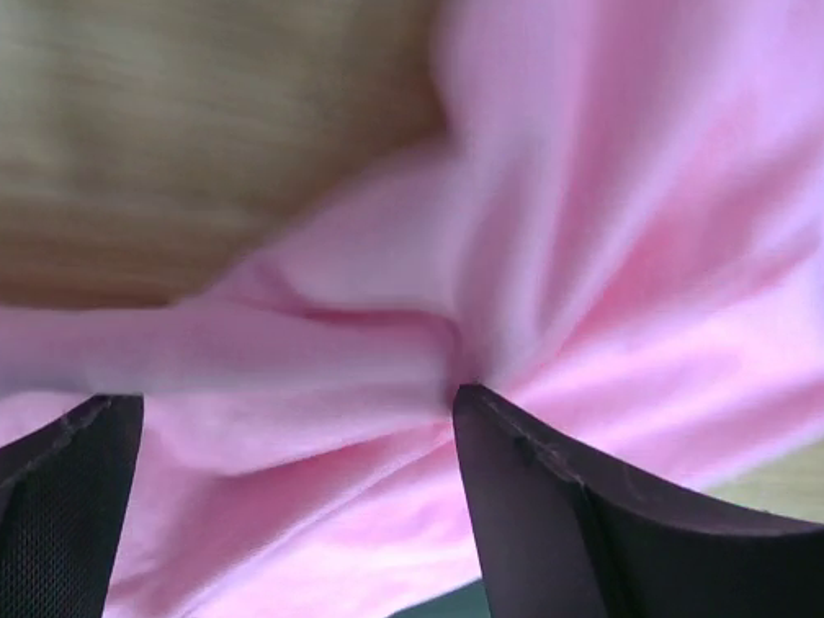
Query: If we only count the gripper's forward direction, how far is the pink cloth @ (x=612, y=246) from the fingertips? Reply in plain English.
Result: The axial distance from the jaws to the pink cloth @ (x=612, y=246) is 0.6 in.
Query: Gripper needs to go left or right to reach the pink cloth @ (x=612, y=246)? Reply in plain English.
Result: To line up with the pink cloth @ (x=612, y=246), the gripper must shift right.
